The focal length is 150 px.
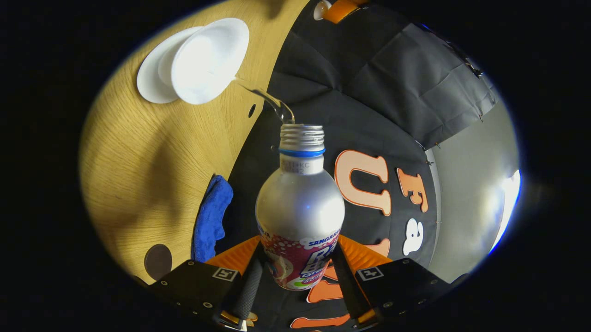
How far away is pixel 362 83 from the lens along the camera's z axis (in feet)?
1.990

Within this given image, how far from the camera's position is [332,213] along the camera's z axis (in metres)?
0.075

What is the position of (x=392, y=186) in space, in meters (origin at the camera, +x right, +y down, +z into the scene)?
(0.480, 0.098, 0.640)

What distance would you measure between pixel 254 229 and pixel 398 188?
2.378 ft

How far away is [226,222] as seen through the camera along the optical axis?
1.336ft

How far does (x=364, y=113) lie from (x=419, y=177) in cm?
65.6

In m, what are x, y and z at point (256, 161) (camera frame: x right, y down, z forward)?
(-0.145, -0.035, 0.506)

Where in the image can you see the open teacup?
(210, 57)

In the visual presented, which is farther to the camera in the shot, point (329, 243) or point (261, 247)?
point (261, 247)

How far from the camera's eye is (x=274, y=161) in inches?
20.45

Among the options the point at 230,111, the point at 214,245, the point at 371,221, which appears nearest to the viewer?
the point at 230,111

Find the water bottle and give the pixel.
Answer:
(300, 207)

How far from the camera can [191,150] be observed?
204 millimetres

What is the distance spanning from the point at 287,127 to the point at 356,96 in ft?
2.627

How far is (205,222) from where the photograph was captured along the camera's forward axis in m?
0.295

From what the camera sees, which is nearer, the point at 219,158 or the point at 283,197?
the point at 283,197

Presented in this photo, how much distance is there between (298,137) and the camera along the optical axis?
73 mm

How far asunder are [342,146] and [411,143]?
697mm

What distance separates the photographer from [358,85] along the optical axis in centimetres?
61.5
